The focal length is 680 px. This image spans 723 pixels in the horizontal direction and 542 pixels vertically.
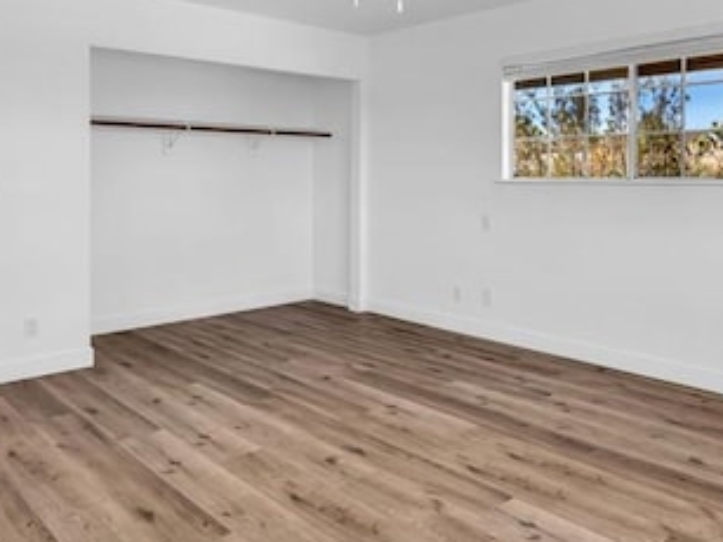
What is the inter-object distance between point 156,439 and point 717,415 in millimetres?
2910

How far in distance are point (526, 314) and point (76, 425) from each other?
314cm

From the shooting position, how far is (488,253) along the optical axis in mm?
5340

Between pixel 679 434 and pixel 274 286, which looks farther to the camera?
pixel 274 286

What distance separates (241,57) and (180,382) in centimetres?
252

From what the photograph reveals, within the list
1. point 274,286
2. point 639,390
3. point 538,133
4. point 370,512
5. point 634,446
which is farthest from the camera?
point 274,286

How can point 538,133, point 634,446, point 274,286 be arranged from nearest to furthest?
point 634,446, point 538,133, point 274,286

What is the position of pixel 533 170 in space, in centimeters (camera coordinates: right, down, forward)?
(129, -77, 512)

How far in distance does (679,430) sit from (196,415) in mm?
2475

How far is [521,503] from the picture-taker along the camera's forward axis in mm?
2824

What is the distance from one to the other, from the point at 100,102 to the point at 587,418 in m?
4.21

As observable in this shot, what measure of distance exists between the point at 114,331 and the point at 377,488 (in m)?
3.38

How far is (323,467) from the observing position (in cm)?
312

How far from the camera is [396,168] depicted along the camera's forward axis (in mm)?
5967

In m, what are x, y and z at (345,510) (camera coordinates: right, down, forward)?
(-0.07, 0.90, 2.75)

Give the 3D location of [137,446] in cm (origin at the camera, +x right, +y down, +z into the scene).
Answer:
(-106, 81, 332)

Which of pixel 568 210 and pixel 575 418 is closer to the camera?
pixel 575 418

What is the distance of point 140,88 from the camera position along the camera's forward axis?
551cm

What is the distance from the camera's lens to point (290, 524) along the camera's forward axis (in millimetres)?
2638

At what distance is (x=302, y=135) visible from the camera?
643 cm

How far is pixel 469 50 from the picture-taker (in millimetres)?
5259

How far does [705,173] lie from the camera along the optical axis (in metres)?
4.20

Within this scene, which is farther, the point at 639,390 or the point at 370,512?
the point at 639,390
